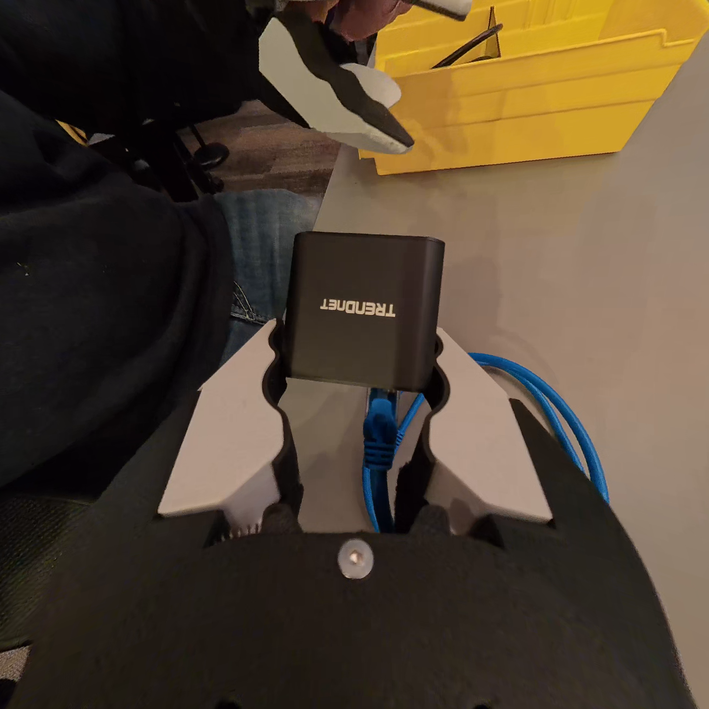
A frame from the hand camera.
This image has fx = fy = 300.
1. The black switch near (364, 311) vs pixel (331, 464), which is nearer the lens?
black switch near (364, 311)
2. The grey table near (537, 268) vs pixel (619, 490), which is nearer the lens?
pixel (619, 490)
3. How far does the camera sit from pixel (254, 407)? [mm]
85
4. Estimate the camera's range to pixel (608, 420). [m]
0.214
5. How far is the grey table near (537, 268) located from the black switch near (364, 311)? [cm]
25.7
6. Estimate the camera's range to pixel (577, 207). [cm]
30.4
